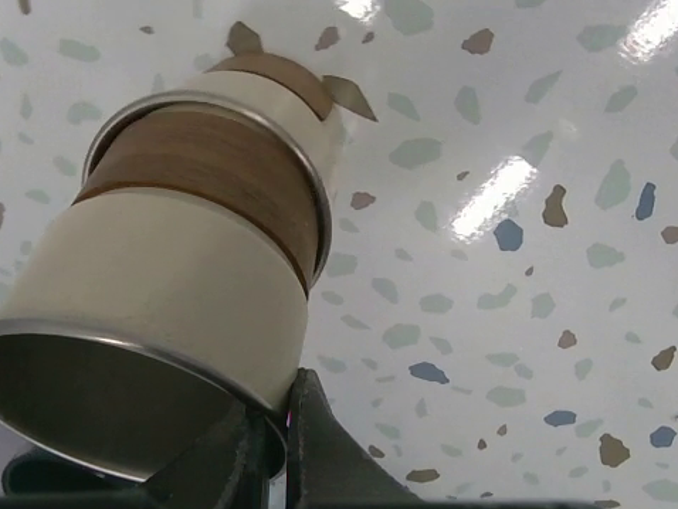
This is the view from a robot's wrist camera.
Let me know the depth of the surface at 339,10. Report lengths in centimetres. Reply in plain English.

The surface at 339,10 is at a depth of 20.9 centimeters.

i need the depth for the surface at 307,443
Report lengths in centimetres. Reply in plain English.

The image puts the surface at 307,443 at a depth of 9.0 centimeters.

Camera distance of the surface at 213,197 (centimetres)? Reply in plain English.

The image puts the surface at 213,197 at a depth of 13.0 centimeters.

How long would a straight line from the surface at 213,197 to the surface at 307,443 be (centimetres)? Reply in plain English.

In the real scene, the surface at 213,197 and the surface at 307,443 are separated by 6.5 centimeters, point to point.

